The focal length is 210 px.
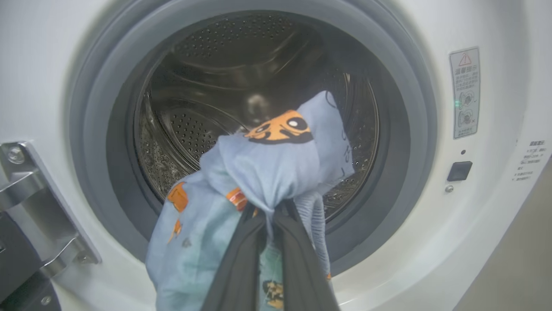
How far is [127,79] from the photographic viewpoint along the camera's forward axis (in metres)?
0.143

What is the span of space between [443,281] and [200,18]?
0.400 m

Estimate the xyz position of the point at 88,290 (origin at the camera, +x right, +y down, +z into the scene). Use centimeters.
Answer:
(-20.1, 15.0, 22.0)

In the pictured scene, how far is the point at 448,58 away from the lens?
0.162 meters

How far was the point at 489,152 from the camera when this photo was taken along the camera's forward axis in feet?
0.663

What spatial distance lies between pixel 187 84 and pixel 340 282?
0.427 meters

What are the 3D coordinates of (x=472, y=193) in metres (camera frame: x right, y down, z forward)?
(0.216, 0.046, 0.224)

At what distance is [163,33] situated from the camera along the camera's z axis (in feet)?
0.433

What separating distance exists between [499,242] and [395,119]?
0.229 m

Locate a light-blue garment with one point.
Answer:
[276, 163]

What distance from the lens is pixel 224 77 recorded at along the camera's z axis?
0.412 metres

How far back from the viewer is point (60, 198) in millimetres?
174

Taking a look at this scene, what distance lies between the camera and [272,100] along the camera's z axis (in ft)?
1.499

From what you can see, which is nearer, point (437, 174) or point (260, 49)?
point (437, 174)

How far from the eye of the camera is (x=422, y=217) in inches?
9.46

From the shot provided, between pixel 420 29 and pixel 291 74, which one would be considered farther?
pixel 291 74

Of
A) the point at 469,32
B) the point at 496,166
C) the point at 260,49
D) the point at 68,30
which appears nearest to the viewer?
the point at 68,30

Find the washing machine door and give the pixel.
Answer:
(17, 263)

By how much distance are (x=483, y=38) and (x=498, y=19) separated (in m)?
0.015

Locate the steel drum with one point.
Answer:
(215,94)

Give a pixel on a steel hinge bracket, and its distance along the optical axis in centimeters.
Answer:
(38, 203), 16.5 centimeters
